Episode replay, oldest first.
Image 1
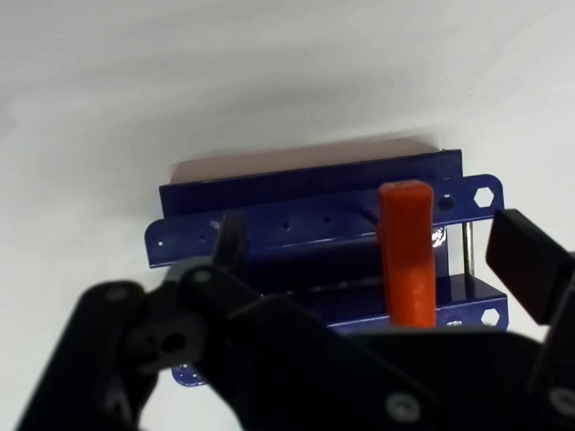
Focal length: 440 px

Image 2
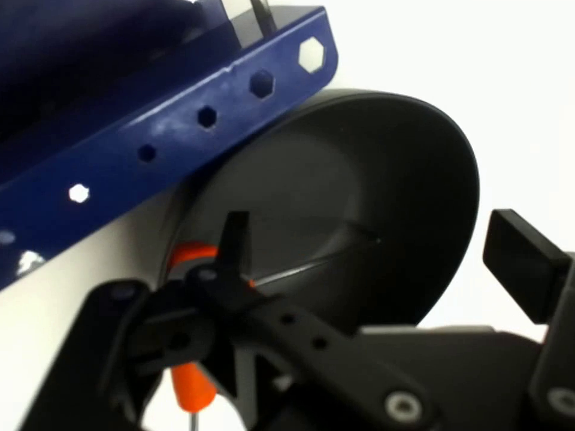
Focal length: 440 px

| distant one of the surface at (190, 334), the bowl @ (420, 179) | the bowl @ (420, 179) |
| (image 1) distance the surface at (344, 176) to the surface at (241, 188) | 2.6 inches |
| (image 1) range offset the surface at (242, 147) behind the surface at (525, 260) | 6.4 inches |
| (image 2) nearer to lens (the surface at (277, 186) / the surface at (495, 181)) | the surface at (277, 186) |
